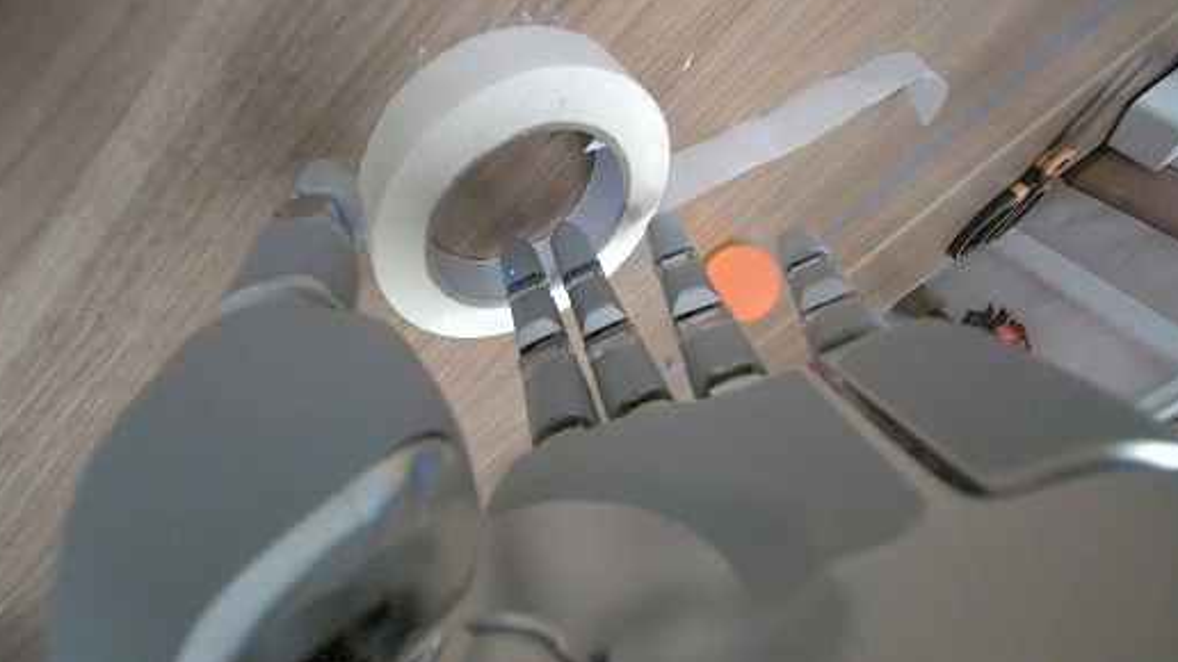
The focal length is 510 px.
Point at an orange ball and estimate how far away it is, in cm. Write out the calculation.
Pixel: (740, 265)
Endpoints: (730, 247), (764, 314)
Apparent size = sqrt((764 - 730)^2 + (314 - 247)^2) = 75 px
Real size ≈ 4.2 cm
Distance from the camera = focal length * real size / apparent size = 510 * 4.2 / 75 = 28.6 cm
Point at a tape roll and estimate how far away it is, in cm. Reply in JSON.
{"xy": [528, 78], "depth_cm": 14.6}
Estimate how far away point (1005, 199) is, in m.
0.464
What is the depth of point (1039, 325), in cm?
48.1
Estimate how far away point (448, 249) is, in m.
0.210
